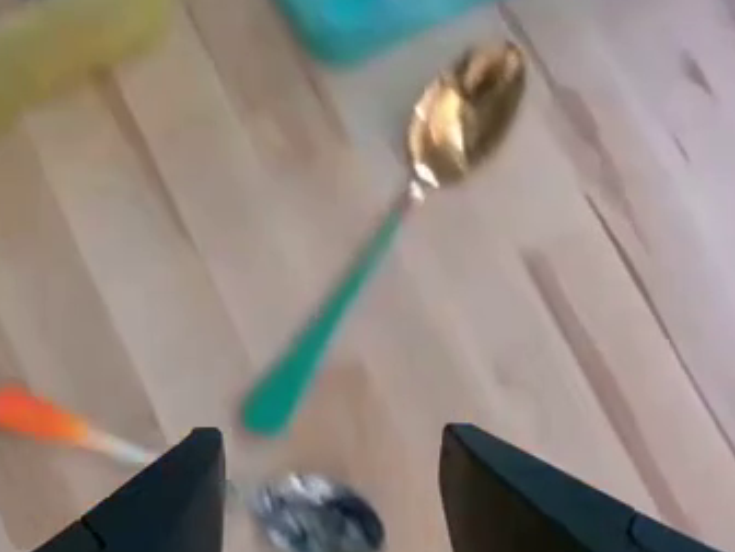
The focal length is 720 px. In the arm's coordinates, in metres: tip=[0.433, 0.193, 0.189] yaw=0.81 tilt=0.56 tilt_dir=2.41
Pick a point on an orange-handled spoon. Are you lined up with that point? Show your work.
Orange-handled spoon: at (318, 518)
Spot straight below the gripper: (312, 481)
Error right in the image ≈ 0.002 m
Error up in the image ≈ -0.015 m
Image right, in the arm's axes = (cos(yaw), sin(yaw)) = (cos(0.81), sin(0.81)) = (0.689, 0.724)
Image up, in the arm's axes = (-sin(yaw), cos(yaw)) = (-0.724, 0.689)
Move = error right × image right + error up × image up = 0.002 × (0.689, 0.724) + (-0.015) × (-0.724, 0.689) = (0.012, -0.009) m
Target = tip + move = (0.433, 0.193) + (0.012, -0.009) = (0.445, 0.184) m
Distance to move = √(0.012² + (-0.009)²) = 0.015 m
Lined up (within 0.02 m)? 0.015 < 0.02, so yes
